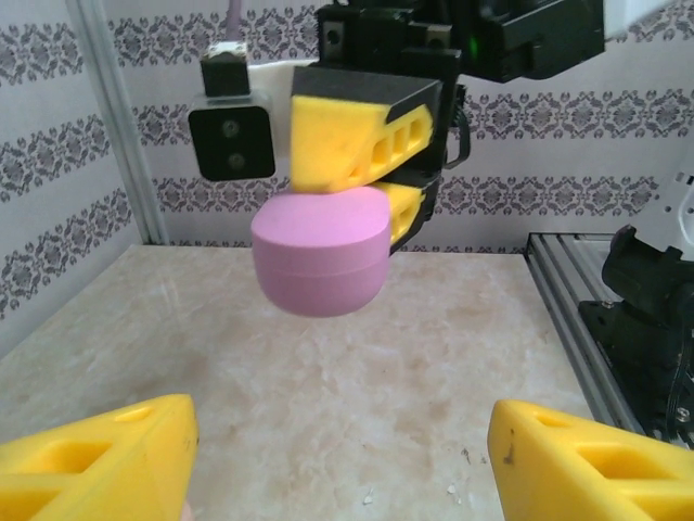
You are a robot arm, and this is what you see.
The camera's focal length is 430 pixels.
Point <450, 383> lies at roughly 0.47 m from the camera.
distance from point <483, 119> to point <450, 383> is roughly 0.43 m
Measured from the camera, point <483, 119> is 0.67 m away.
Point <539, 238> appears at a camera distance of 0.74 m.
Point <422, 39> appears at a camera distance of 0.18 m.
